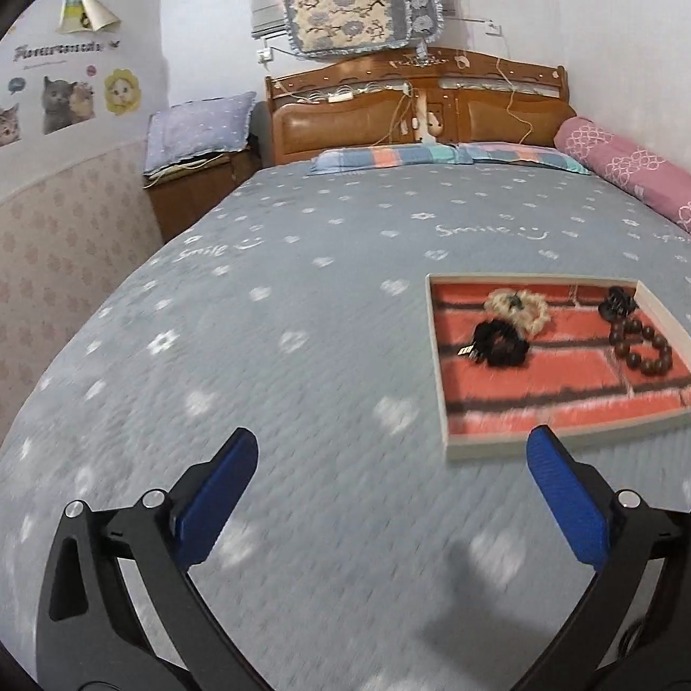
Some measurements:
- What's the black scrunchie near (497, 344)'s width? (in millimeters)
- The width of the black scrunchie near (497, 344) is 57 mm.
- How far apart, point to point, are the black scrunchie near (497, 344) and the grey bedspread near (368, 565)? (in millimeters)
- The grey bedspread near (368, 565) lies at a distance from the black scrunchie near (497, 344) of about 233 mm.
